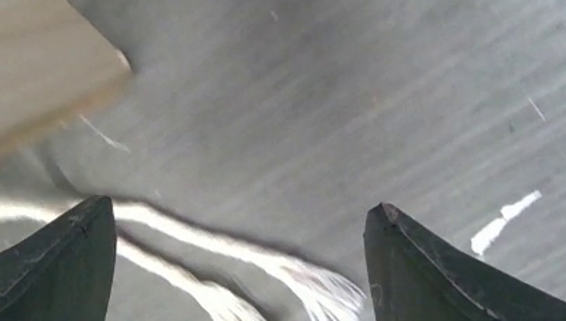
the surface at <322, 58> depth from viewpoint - 19 cm.
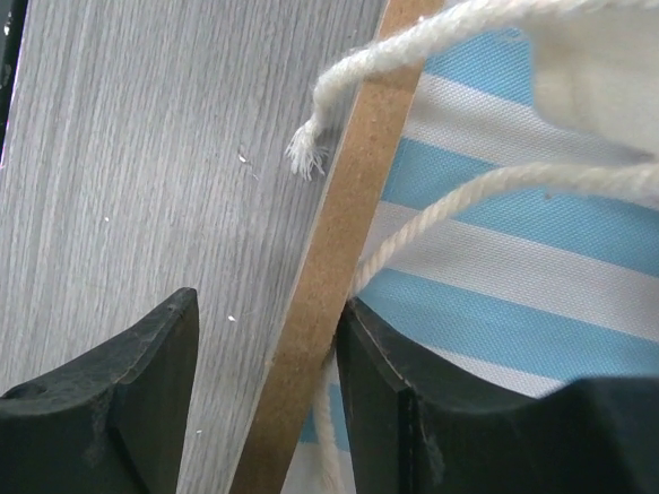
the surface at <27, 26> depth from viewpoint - 22 cm.
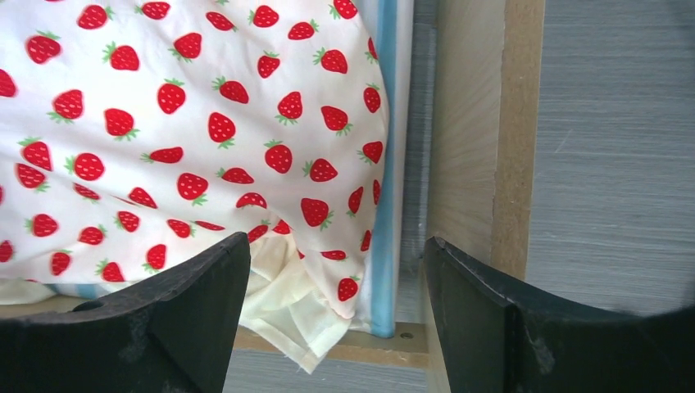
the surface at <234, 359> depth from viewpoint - 41 cm.
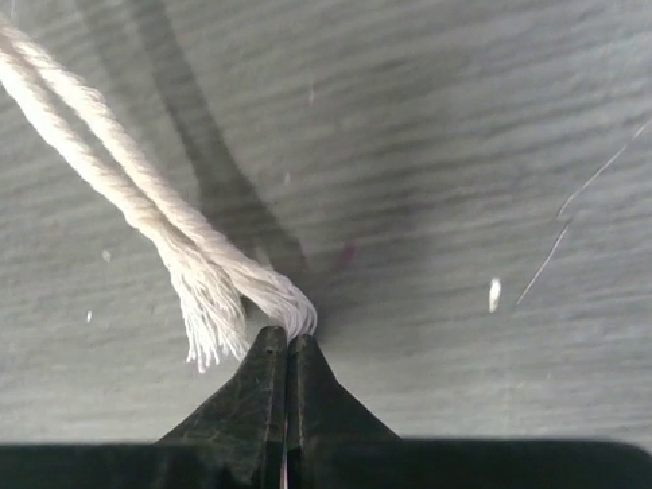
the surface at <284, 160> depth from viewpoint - 13 cm.
